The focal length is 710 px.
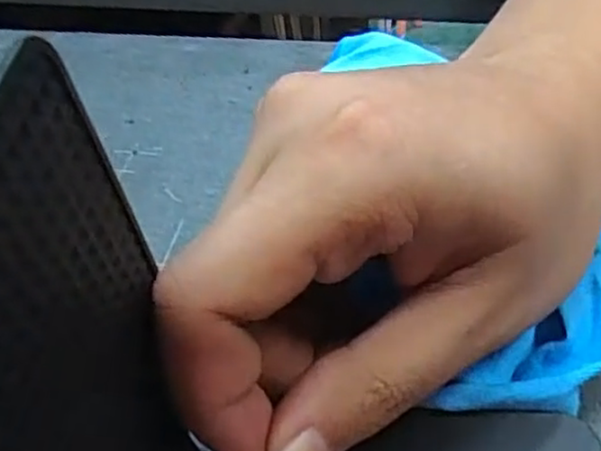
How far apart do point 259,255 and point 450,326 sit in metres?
0.048

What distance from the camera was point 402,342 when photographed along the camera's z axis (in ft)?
0.495

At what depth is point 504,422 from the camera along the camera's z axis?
174 millimetres

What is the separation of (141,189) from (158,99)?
0.051 meters

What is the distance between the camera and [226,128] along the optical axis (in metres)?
0.273

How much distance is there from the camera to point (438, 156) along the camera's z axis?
13.5 centimetres

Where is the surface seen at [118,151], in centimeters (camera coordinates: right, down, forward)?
(-6.7, -2.8, 27.2)

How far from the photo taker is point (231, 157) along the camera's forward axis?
0.862ft

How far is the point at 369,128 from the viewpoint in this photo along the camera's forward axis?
134 mm

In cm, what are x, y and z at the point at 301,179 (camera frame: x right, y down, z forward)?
(0.1, -0.9, 13.3)

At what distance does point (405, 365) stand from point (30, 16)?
327mm

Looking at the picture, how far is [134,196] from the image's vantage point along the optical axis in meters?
0.255

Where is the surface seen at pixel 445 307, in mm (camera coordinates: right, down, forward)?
(32, 17, 154)

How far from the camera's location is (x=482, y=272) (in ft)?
0.503

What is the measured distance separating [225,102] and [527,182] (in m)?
0.163

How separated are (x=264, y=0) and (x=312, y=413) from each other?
252 mm

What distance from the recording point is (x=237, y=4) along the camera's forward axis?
354 mm
